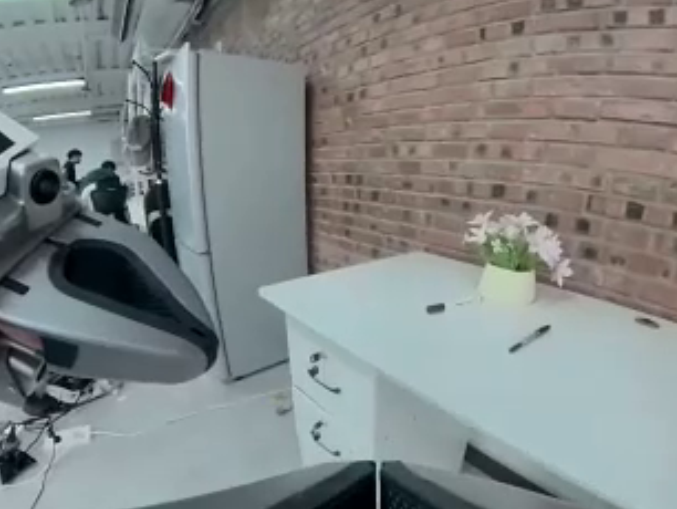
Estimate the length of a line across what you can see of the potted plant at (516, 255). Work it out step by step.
True span ≈ 17.0 cm
Edges: (485, 263), (560, 245)
Span in the image = √((560 - 485)² + (263 - 245)²) = 77 px
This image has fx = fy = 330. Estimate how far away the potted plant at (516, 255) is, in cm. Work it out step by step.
Depth = focal length · true span / span in the image = 330 · 17.0 / 77 = 72.9 cm
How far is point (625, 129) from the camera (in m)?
0.651
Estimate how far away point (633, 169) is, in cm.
66.3
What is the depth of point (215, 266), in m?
1.397
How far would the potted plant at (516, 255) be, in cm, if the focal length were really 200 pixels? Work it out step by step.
Depth = focal length · true span / span in the image = 200 · 17.0 / 77 = 44.2 cm
